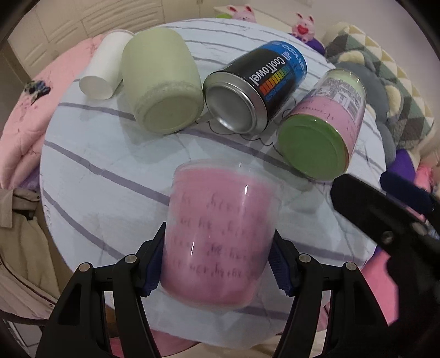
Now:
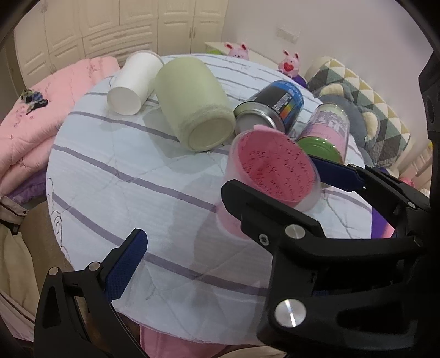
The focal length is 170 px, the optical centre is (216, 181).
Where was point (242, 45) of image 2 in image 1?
[247, 7]
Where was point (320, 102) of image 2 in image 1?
[333, 67]
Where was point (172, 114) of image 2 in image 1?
[129, 99]
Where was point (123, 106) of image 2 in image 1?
[97, 92]
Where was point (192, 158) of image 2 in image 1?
[158, 143]
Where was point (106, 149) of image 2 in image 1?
[81, 141]
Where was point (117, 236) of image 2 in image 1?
[88, 230]
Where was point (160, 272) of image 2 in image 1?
hidden
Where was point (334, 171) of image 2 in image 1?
moved
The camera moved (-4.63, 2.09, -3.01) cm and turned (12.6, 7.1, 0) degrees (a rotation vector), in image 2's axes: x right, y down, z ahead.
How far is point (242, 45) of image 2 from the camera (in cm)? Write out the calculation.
In image 1: (247, 7)
Lens distortion: too large to triangulate
Depth by eye ≈ 51.6 cm
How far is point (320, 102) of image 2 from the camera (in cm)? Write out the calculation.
In image 1: (333, 67)
Lens distortion: too large to triangulate
Depth by eye ≈ 32.2 cm
